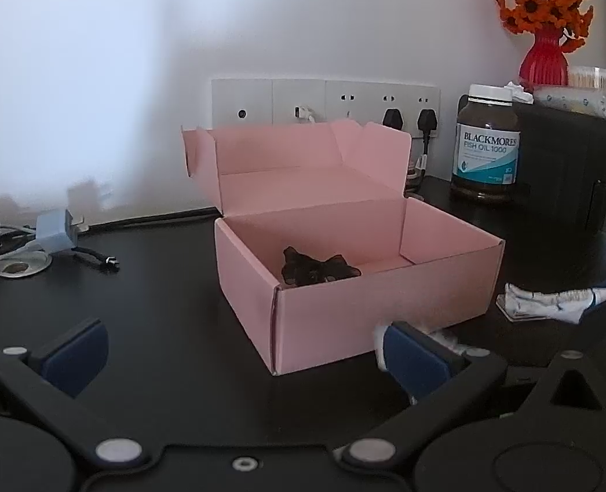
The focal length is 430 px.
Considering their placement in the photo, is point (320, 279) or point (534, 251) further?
point (534, 251)

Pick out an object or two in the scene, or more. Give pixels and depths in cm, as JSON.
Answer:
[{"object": "black desk", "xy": [153, 307], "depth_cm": 30.1}, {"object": "white tube", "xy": [545, 301], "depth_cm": 29.5}, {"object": "brown supplement bottle", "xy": [487, 146], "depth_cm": 55.0}, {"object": "pink box", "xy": [360, 301], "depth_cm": 23.6}]

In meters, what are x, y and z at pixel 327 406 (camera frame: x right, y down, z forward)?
(0.014, 0.085, 0.218)

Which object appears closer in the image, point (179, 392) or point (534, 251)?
point (179, 392)

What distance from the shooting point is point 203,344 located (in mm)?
262

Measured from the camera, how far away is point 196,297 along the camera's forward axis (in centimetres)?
32.0

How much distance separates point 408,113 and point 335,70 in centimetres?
16.1

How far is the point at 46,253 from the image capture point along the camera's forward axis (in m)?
0.353

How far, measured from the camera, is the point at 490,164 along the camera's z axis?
55.6cm

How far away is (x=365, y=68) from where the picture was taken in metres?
0.616

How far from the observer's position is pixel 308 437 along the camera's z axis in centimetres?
19.7

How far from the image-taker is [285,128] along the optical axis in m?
0.449

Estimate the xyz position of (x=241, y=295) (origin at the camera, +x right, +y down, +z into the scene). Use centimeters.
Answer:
(-3.8, 3.1, 26.9)

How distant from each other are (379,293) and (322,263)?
0.093 m

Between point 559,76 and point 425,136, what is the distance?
1.014 ft

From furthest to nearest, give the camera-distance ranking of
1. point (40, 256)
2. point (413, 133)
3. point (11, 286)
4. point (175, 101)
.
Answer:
1. point (413, 133)
2. point (175, 101)
3. point (40, 256)
4. point (11, 286)

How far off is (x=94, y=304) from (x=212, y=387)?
0.131m

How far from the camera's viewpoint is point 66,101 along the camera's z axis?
1.344ft
